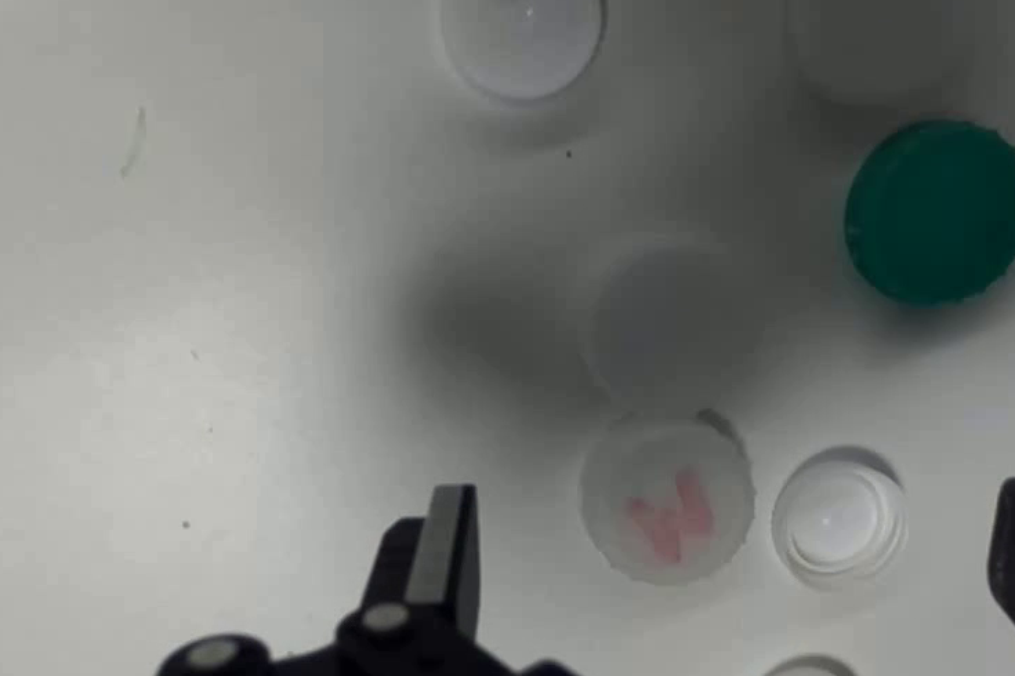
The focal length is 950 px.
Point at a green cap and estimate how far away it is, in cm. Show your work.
Pixel: (936, 217)
Endpoints: (930, 305), (946, 121)
Size in pixels = sqrt((946 - 930)^2 + (305 - 121)^2) = 185 px
True size ≈ 3.9 cm
Depth = focal length * true size / size in pixels = 950 * 3.9 / 185 = 20.0 cm
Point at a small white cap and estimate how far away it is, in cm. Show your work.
Pixel: (838, 523)
Endpoints: (809, 583), (868, 466)
Size in pixels = sqrt((868 - 809)^2 + (583 - 466)^2) = 131 px
True size ≈ 3.2 cm
Depth = focal length * true size / size in pixels = 950 * 3.2 / 131 = 23.2 cm
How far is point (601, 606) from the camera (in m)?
0.225
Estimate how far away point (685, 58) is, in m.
0.197
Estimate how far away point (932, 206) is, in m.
0.205
